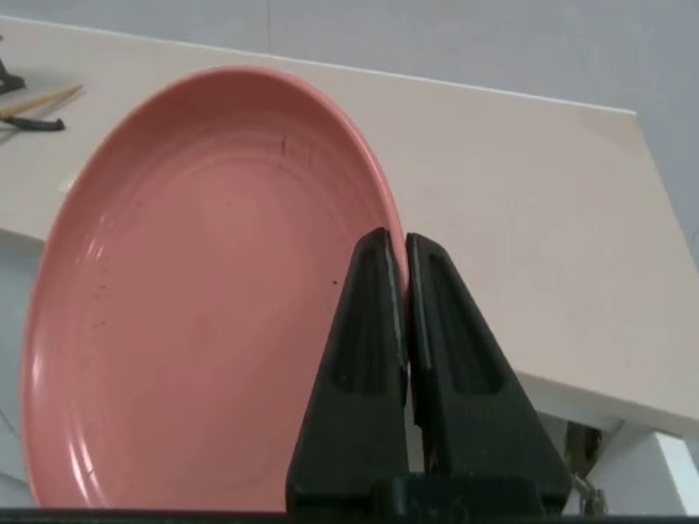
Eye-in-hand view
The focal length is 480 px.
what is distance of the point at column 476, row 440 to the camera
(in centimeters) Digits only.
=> 7.0
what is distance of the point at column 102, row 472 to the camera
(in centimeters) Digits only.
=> 17.5
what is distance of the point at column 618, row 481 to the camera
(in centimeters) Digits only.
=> 34.1
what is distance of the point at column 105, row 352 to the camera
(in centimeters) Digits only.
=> 19.0
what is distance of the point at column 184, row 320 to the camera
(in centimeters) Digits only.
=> 17.6
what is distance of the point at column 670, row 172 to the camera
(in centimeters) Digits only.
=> 73.2
